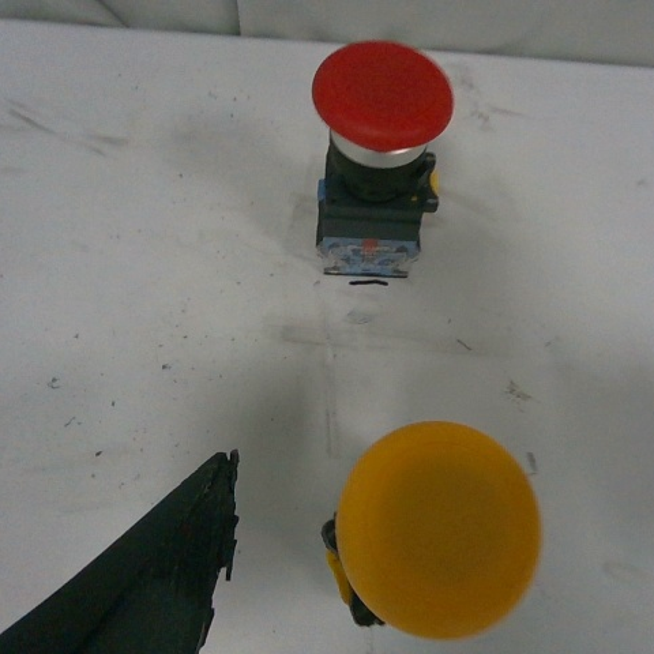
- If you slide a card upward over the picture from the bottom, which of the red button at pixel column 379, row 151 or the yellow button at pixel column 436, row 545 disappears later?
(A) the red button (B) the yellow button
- (A)
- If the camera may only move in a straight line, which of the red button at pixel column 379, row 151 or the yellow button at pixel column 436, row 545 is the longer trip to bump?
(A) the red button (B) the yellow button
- (A)
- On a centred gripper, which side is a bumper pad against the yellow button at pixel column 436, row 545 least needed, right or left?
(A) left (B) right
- (A)
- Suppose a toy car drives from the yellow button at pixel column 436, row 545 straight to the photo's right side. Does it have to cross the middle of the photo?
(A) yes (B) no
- (B)
